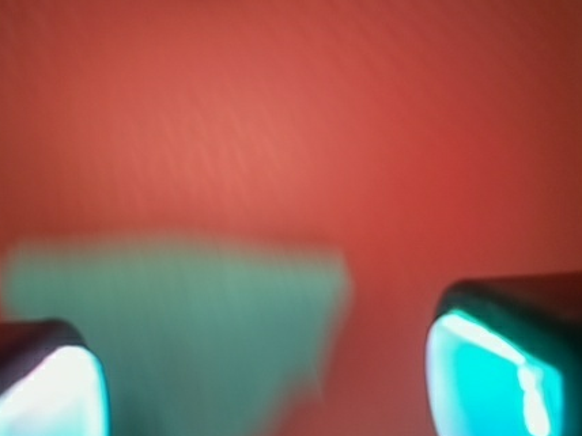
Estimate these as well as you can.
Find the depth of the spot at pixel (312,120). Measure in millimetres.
161 mm
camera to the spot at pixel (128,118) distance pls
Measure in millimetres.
148 mm
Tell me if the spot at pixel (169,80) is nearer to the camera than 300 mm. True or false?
True
